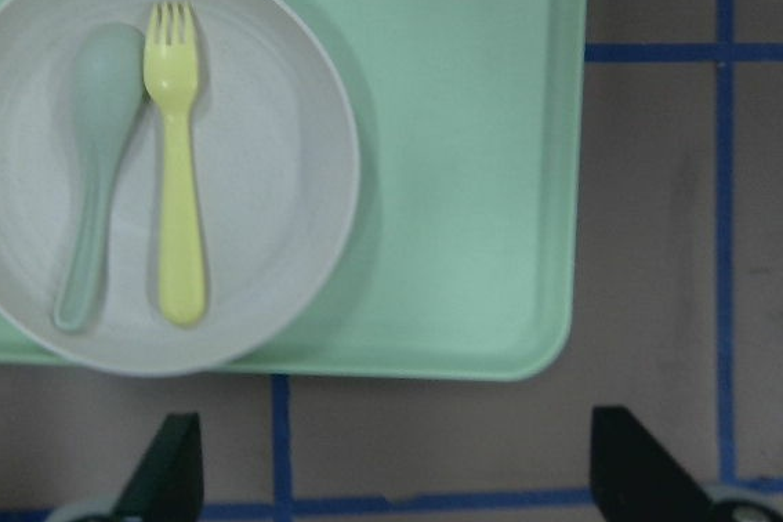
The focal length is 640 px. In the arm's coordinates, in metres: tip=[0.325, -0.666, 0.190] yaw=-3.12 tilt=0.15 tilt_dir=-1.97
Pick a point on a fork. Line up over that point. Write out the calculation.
Fork: at (170, 40)
Where the gripper would land: (349, 316)
Gap right in the image ≈ -0.089 m
Gap up in the image ≈ 0.143 m
Image right, in the arm's axes = (cos(yaw), sin(yaw)) = (cos(-3.12), sin(-3.12)) = (-1.000, -0.022)
Image up, in the arm's axes = (-sin(yaw), cos(yaw)) = (0.022, -1.000)
Move = gap right × image right + gap up × image up = -0.089 × (-1.000, -0.022) + 0.143 × (0.022, -1.000) = (0.092, -0.141) m
Target = tip + move = (0.325, -0.666) + (0.092, -0.141) = (0.417, -0.807) m
Length of the move = √(0.092² + (-0.141)²) = 0.168 m
Lined up before moving (within 0.02 m)? 0.168 ≥ 0.02, so no
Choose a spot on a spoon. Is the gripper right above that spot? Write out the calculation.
Spoon: at (107, 84)
Where the gripper would land: (349, 316)
Gap right in the image ≈ -0.119 m
Gap up in the image ≈ 0.120 m
Image right, in the arm's axes = (cos(yaw), sin(yaw)) = (cos(-3.12), sin(-3.12)) = (-1.000, -0.022)
Image up, in the arm's axes = (-sin(yaw), cos(yaw)) = (0.022, -1.000)
Move = gap right × image right + gap up × image up = -0.119 × (-1.000, -0.022) + 0.120 × (0.022, -1.000) = (0.122, -0.117) m
Target = tip + move = (0.325, -0.666) + (0.122, -0.117) = (0.447, -0.783) m
Length of the move = √(0.122² + (-0.117)²) = 0.169 m
Lined up (within 0.02 m)? 0.169 ≥ 0.02, so no
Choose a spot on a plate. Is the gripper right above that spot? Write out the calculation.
Plate: at (272, 126)
Where the gripper would land: (349, 316)
Gap right in the image ≈ -0.039 m
Gap up in the image ≈ 0.100 m
Image right, in the arm's axes = (cos(yaw), sin(yaw)) = (cos(-3.12), sin(-3.12)) = (-1.000, -0.022)
Image up, in the arm's axes = (-sin(yaw), cos(yaw)) = (0.022, -1.000)
Move = gap right × image right + gap up × image up = -0.039 × (-1.000, -0.022) + 0.100 × (0.022, -1.000) = (0.041, -0.099) m
Target = tip + move = (0.325, -0.666) + (0.041, -0.099) = (0.366, -0.765) m
Length of the move = √(0.041² + (-0.099)²) = 0.107 m
Lined up (within 0.02 m)? 0.107 ≥ 0.02, so no
